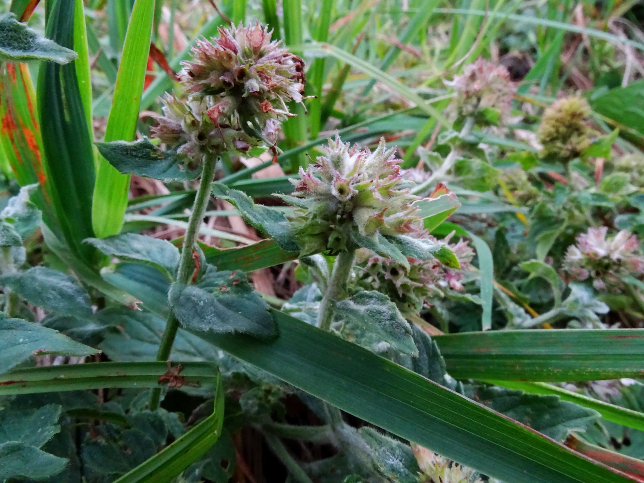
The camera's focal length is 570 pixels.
### Estimate the wilted flower @ (351, 199)'s real width, not how big it looks in the image.
2.6 cm.

### Ignore everything else; how wide is the hairy plant stem @ (185, 266)?
0.3 cm.

### To grasp the narrow grass blade @ (378, 77), what opening width is needed?
0.4 cm.

### I'm trying to tell which is farther from the camera, the small green leaflet @ (146, 161) or the narrow grass blade @ (378, 77).
The narrow grass blade.

